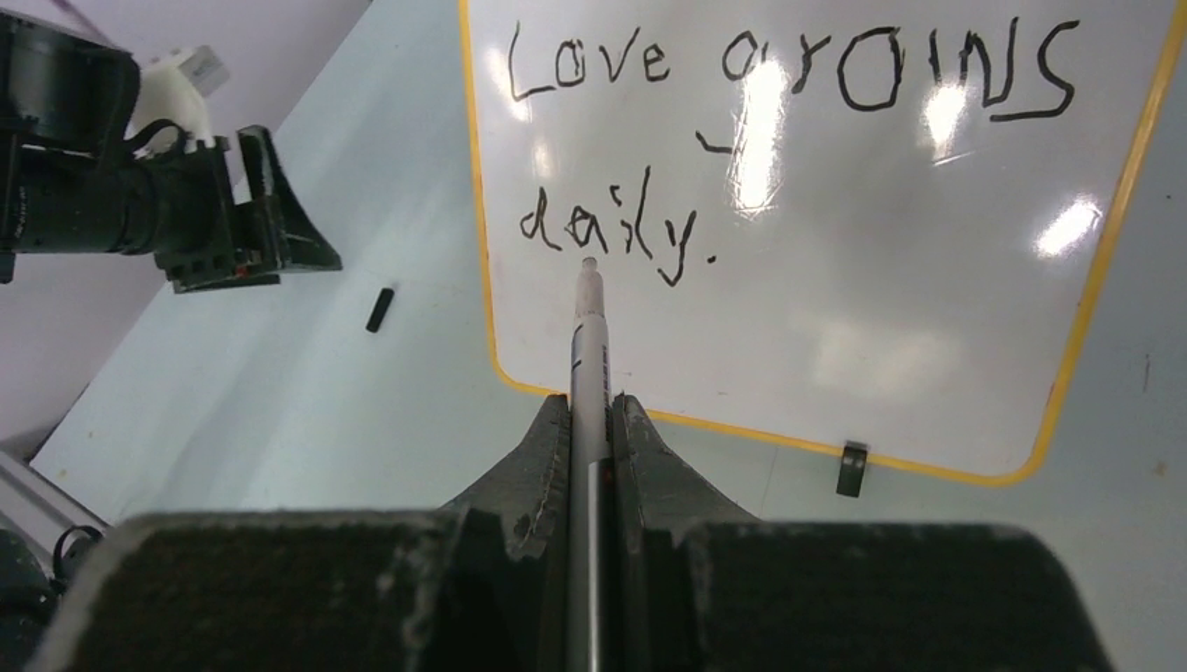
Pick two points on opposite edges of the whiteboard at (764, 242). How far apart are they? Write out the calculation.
True span ~ 34.7 cm
Opposite edges: (482, 242), (1114, 242)
Span in pixels = 1114 - 482 = 632 px
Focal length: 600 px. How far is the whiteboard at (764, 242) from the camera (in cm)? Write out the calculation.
Depth = focal length * true span / span in pixels = 600 * 34.7 / 632 = 32.9 cm
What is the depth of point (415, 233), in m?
0.584
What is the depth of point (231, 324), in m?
0.604
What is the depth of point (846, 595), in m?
0.032
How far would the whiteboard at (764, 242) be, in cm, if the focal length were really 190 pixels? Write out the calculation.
Depth = focal length * true span / span in pixels = 190 * 34.7 / 632 = 10.4 cm
